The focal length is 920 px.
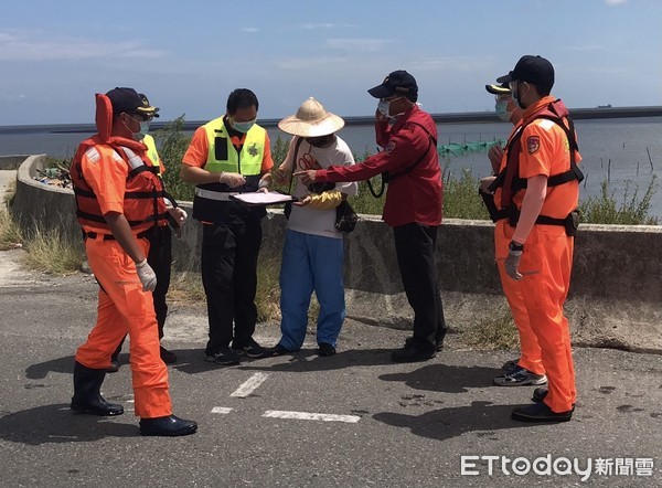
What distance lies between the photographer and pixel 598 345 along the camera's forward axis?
21.7 feet

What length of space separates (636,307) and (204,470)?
3591 mm

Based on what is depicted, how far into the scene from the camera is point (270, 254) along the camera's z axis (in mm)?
8227

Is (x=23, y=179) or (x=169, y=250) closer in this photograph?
(x=169, y=250)

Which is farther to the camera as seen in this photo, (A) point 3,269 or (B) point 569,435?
(A) point 3,269

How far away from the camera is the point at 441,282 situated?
24.1ft

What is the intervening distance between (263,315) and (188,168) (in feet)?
5.60

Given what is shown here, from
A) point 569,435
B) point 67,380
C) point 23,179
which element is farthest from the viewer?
point 23,179

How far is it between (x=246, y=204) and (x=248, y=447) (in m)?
2.07

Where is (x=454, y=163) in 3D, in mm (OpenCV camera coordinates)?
(5736, -3730, 42750)

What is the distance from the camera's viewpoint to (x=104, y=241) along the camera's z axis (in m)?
5.03

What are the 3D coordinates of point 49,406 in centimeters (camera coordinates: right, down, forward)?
(-171, 99, 557)

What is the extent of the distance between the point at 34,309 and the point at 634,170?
109ft

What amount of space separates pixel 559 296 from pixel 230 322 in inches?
97.8

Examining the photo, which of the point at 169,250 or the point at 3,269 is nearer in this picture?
the point at 169,250

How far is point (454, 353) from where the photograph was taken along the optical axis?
6668mm

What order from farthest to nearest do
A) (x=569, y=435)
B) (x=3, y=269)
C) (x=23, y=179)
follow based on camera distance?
1. (x=23, y=179)
2. (x=3, y=269)
3. (x=569, y=435)

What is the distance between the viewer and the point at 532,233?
17.0 feet

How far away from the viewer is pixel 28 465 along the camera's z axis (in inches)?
182

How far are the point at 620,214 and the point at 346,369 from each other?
382cm

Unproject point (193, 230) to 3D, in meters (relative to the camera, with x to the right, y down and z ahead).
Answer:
(-1.30, -0.13, 8.67)

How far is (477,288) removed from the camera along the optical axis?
284 inches

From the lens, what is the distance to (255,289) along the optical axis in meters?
6.90
